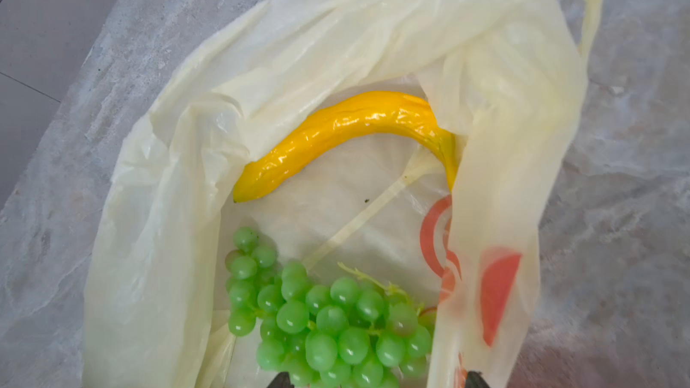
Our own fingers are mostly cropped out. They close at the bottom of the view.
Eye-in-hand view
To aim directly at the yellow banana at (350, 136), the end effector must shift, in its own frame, up.
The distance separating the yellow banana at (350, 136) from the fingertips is 0.182 m.
